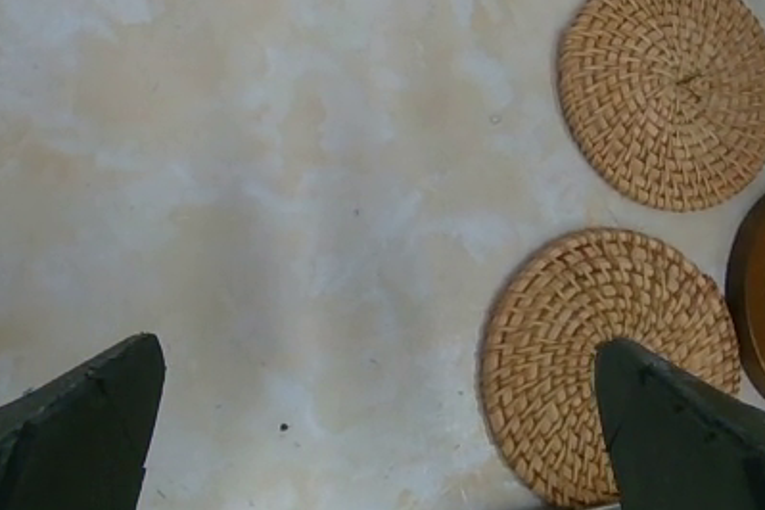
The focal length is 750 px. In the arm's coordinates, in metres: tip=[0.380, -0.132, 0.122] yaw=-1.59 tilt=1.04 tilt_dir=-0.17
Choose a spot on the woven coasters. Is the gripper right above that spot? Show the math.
Woven coasters: at (672, 87)
Going straight down, the gripper lands at: (306, 365)
Offset right in the image ≈ 0.139 m
Offset up in the image ≈ 0.107 m
Image right, in the arm's axes = (cos(yaw), sin(yaw)) = (cos(-1.59), sin(-1.59)) = (-0.019, -1.000)
Image up, in the arm's axes = (-sin(yaw), cos(yaw)) = (1.000, -0.019)
Move = offset right * image right + offset up * image up = 0.139 * (-0.019, -1.000) + 0.107 * (1.000, -0.019) = (0.104, -0.141) m
New position = tip + move = (0.380, -0.132) + (0.104, -0.141) = (0.484, -0.273) m
Distance to move = sqrt(0.104^2 + (-0.141)^2) = 0.175 m
Lined up (within 0.02 m)? 0.175 >= 0.02, so no
